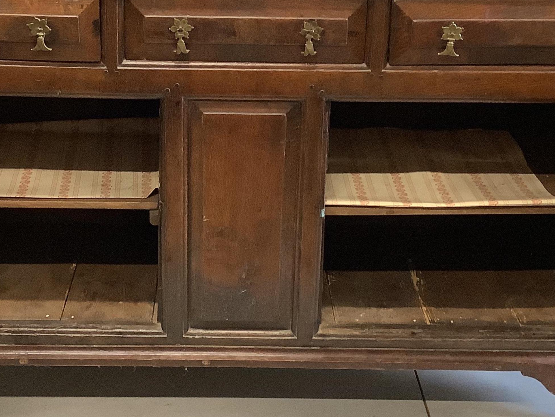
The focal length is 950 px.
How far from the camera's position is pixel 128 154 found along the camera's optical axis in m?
2.15

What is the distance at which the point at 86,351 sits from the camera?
2.09 metres

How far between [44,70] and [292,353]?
82 centimetres

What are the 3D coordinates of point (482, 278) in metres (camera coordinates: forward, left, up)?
(2.32, -0.49, -0.17)

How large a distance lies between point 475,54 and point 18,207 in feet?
3.44

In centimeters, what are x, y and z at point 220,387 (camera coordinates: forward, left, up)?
(234, 14, -43)

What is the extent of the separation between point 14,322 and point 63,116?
546 mm

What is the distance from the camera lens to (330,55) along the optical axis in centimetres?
184

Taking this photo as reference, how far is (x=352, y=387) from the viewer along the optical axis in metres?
2.37

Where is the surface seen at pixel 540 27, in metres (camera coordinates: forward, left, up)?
(1.83, -0.51, 0.35)

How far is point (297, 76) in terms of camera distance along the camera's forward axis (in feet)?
6.03

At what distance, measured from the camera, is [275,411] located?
227cm

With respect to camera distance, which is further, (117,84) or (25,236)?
(25,236)

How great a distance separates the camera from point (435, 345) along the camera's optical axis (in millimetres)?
2122

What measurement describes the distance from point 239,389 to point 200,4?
996mm

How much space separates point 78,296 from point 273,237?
20.1 inches

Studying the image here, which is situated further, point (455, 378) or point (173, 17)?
point (455, 378)

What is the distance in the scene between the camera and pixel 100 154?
213cm

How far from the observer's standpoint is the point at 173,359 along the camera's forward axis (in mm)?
2100

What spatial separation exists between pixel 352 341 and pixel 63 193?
2.31ft
